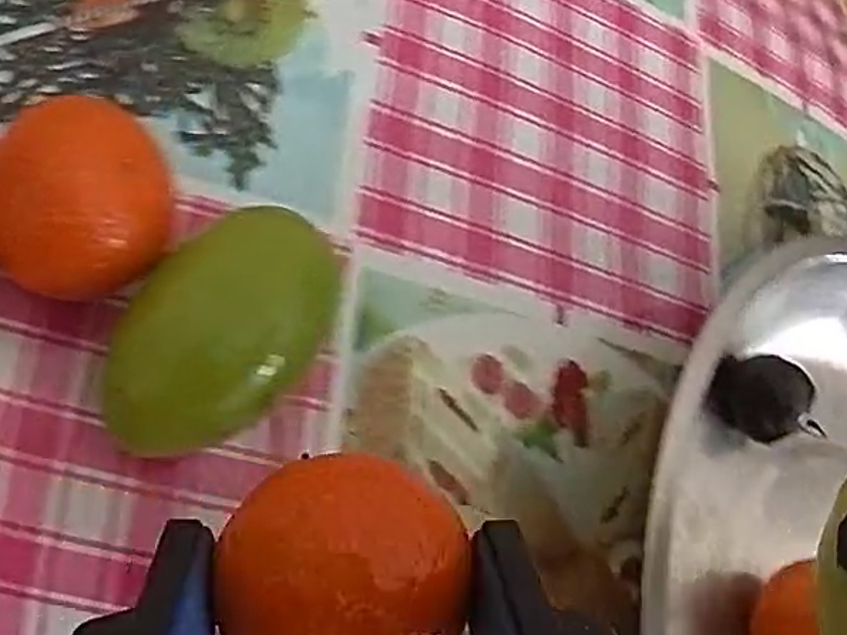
- With focus locked on the small orange at (340, 574), does the green fruit at (238, 311) sit in front of the focus or behind the focus?
- behind the focus
- A puck slides from the green fruit at (238, 311) horizontally toward the right border of the image. Will it go over the image's central vertical line?
- yes
- Is it correct to say that the small orange at (340, 574) sits farther from the camera than the green fruit at (238, 311)?
- no
- Compared with panning right, does panning the camera left carry more or less chance of the green fruit at (238, 311) blocking the middle of the view?
- more
